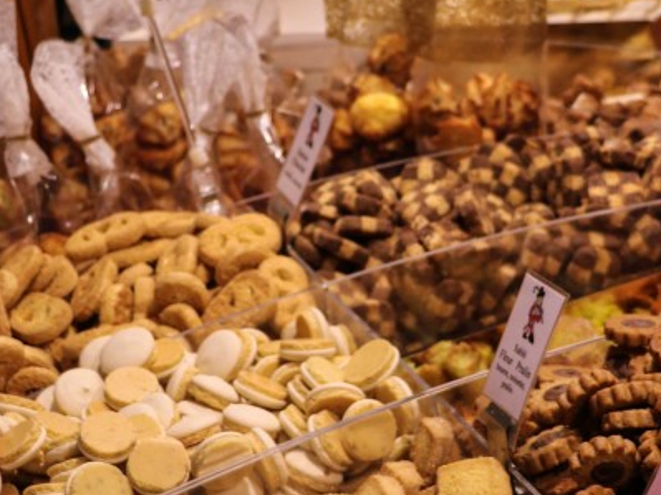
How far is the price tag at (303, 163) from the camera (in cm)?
203.5
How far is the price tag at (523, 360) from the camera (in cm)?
152.6
